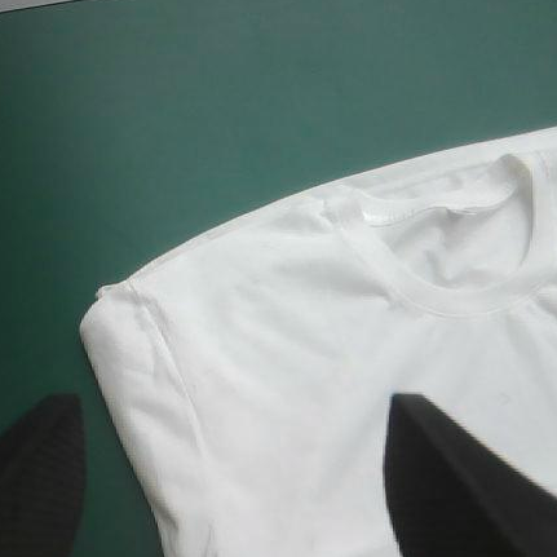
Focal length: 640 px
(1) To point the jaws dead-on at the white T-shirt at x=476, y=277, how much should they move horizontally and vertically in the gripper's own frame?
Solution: right 6.8 in, down 3.7 in
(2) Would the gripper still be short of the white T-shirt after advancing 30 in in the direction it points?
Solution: no
